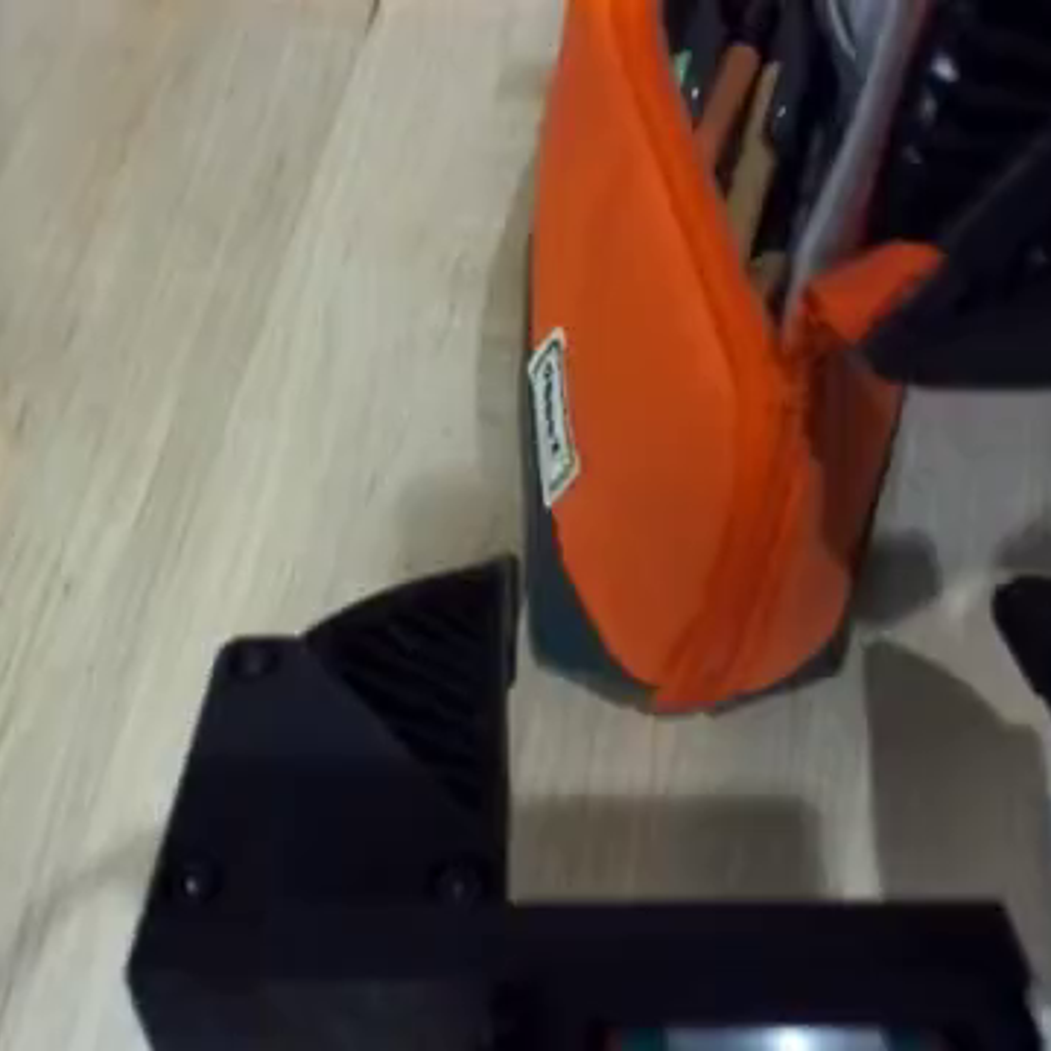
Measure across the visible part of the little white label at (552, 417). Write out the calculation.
Physical size: about 3.6 cm
Opposite edges: (544, 341), (562, 494)
Size in pixels = sqrt((562 - 544)^2 + (494 - 341)^2) = 154 px
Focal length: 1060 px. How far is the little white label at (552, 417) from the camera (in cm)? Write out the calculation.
Distance = focal length * physical size / size in pixels = 1060 * 3.6 / 154 = 24.8 cm
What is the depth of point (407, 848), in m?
0.133
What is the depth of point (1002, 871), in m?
0.260
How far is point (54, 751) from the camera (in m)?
0.266
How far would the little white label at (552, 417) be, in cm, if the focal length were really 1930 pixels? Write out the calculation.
Distance = focal length * physical size / size in pixels = 1930 * 3.6 / 154 = 45.1 cm
